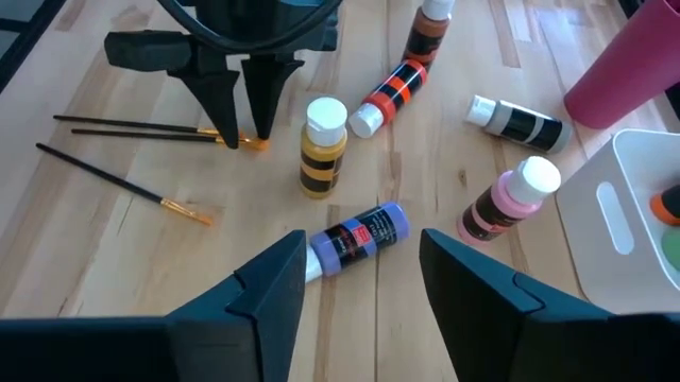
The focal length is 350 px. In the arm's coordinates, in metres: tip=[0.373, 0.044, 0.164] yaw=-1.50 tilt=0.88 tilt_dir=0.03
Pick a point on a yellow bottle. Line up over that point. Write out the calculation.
Yellow bottle: at (322, 149)
Going straight down, the gripper lands at: (339, 326)
Offset right in the picture ≈ -0.016 m
Offset up in the picture ≈ 0.107 m
Picture right, in the arm's axes = (cos(yaw), sin(yaw)) = (cos(-1.50), sin(-1.50)) = (0.071, -0.997)
Picture up, in the arm's axes = (-sin(yaw), cos(yaw)) = (0.997, 0.071)
Move = offset right * picture right + offset up * picture up = -0.016 * (0.071, -0.997) + 0.107 * (0.997, 0.071) = (0.106, 0.024) m
Target = tip + move = (0.373, 0.044) + (0.106, 0.024) = (0.479, 0.068) m
Length of the move = sqrt(0.106^2 + 0.024^2) = 0.109 m
Lined up before moving (within 0.02 m)? 0.109 >= 0.02, so no
